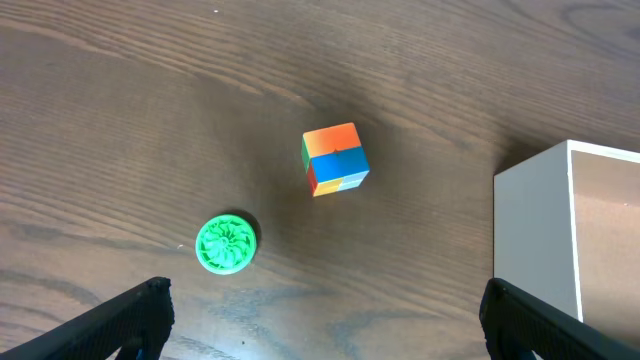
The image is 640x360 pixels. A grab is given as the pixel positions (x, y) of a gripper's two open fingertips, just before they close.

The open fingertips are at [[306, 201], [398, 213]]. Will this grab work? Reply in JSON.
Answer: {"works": false, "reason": "slips"}

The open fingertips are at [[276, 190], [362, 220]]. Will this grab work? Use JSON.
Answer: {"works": false, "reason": "slips"}

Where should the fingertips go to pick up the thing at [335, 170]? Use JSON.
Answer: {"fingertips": [[288, 153], [372, 178]]}

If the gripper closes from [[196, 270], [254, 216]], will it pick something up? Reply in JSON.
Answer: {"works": true}

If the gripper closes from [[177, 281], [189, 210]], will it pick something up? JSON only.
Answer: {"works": false, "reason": "misses"}

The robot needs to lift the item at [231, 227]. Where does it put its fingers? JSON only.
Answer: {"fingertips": [[204, 280], [250, 212]]}

